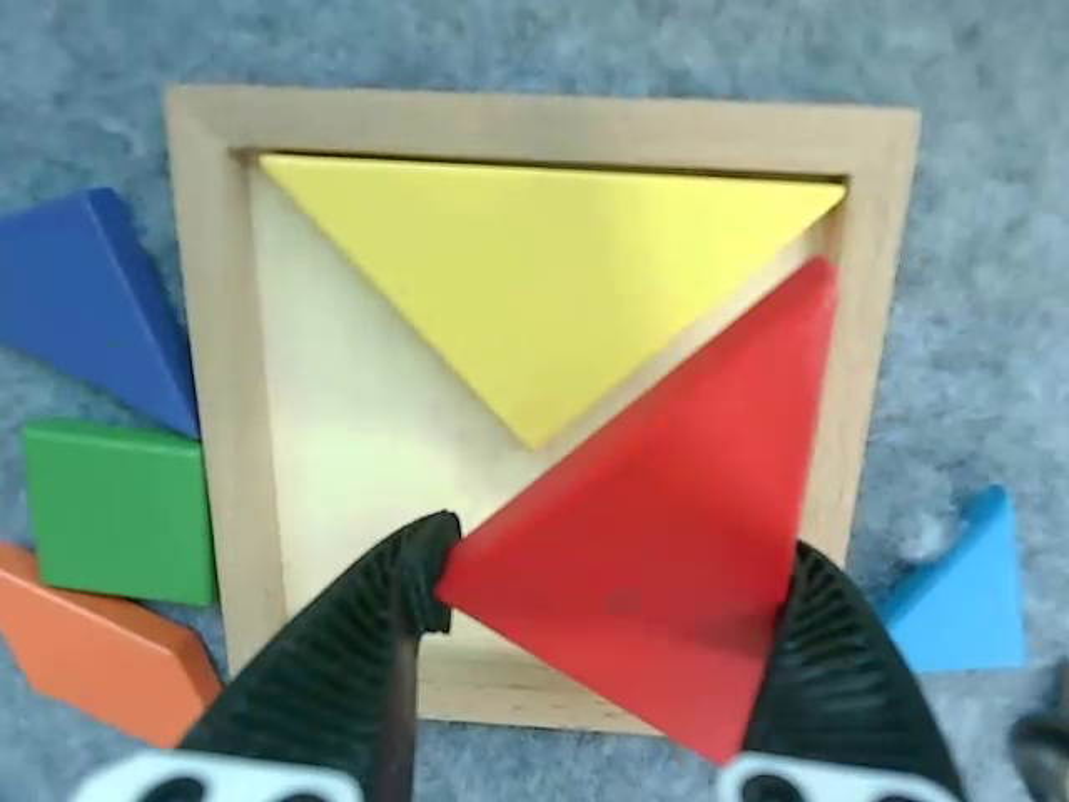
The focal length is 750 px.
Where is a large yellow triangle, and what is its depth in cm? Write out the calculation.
Position in the image: (537, 276)
Edge pixels: (539, 445), (552, 170)
Apparent span = sqrt((552 - 539)^2 + (445 - 170)^2) = 275 px
Physical span: about 4.9 cm
Distance from the camera = focal length * physical span / apparent span = 750 * 4.9 / 275 = 13.4 cm
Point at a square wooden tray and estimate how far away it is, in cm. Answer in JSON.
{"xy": [207, 333], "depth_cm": 13.9}
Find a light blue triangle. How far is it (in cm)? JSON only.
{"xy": [961, 583], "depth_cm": 14.1}
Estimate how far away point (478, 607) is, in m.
0.110
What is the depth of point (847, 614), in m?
0.097
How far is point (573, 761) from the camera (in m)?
0.169
